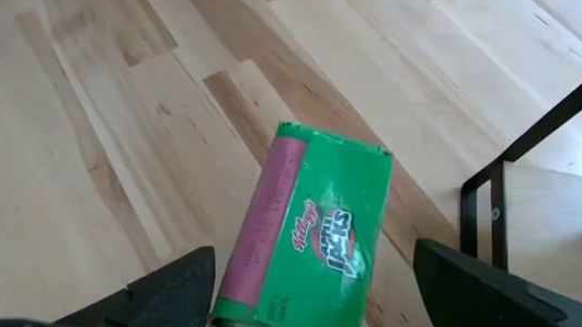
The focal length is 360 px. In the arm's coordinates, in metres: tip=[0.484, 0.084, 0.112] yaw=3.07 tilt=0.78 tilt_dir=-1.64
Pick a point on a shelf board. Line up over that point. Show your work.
Shelf board: pixel (560, 204)
Going straight down, the gripper lands at: (319, 252)
Offset right in the picture ~ 0.146 m
Offset up in the picture ~ 0.049 m
Picture right, in the arm's axes = (cos(yaw), sin(yaw)) = (cos(3.07), sin(3.07)) = (-0.997, 0.072)
Picture up, in the arm's axes = (-sin(yaw), cos(yaw)) = (-0.072, -0.997)
Move = offset right * picture right + offset up * picture up = 0.146 * (-0.997, 0.072) + 0.049 * (-0.072, -0.997) = (-0.149, -0.038) m
New position = tip + move = (0.484, 0.084) + (-0.149, -0.038) = (0.335, 0.046) m
Distance to move = sqrt((-0.149)**2 + (-0.038)**2) = 0.154 m
Lined up before moving (within 0.02 m)? 0.154 >= 0.02, so no
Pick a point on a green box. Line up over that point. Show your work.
Green box: pixel (291, 305)
Going straight down, the gripper lands at: (319, 252)
Offset right in the picture ~ -0.009 m
Offset up in the picture ~ -0.017 m
Picture right, in the arm's axes = (cos(yaw), sin(yaw)) = (cos(3.07), sin(3.07)) = (-0.997, 0.072)
Picture up, in the arm's axes = (-sin(yaw), cos(yaw)) = (-0.072, -0.997)
Move = offset right * picture right + offset up * picture up = -0.009 * (-0.997, 0.072) + (-0.017) * (-0.072, -0.997) = (0.010, 0.016) m
New position = tip + move = (0.484, 0.084) + (0.010, 0.016) = (0.494, 0.100) m
Distance to move = sqrt(0.010**2 + 0.016**2) = 0.019 m
Lined up before moving (within 0.02 m)? 0.019 < 0.02, so yes
